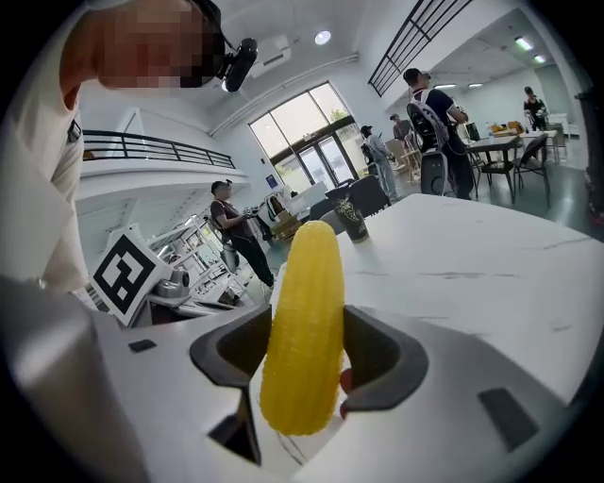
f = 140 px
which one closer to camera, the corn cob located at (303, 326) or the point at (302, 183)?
corn cob located at (303, 326)

